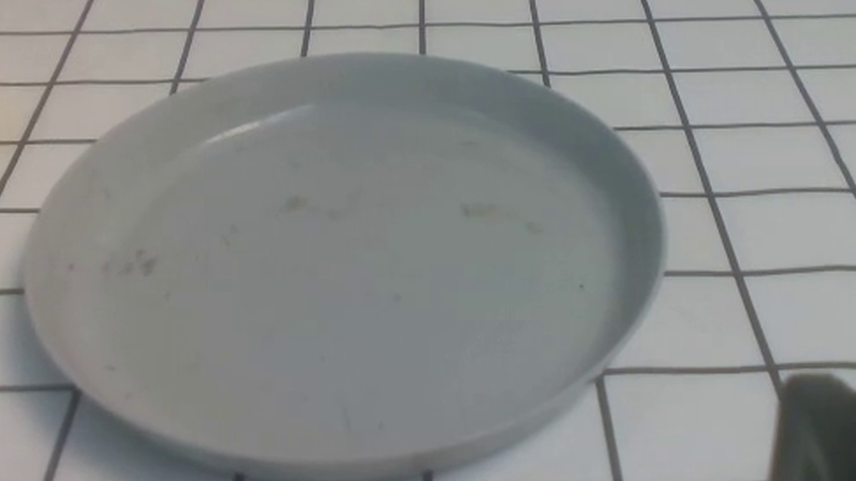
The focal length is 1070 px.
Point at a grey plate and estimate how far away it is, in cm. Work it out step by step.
Position in the image: (337, 261)
Edge pixels: (22, 268), (663, 268)
Apparent size = 663 − 22 = 641 px
Real size ≈ 18.8 cm
Distance from the camera = focal length × real size ÷ apparent size = 1070 × 18.8 ÷ 641 = 31.4 cm
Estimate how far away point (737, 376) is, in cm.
30.6
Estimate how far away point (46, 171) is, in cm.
38.1
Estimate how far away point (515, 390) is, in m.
0.299
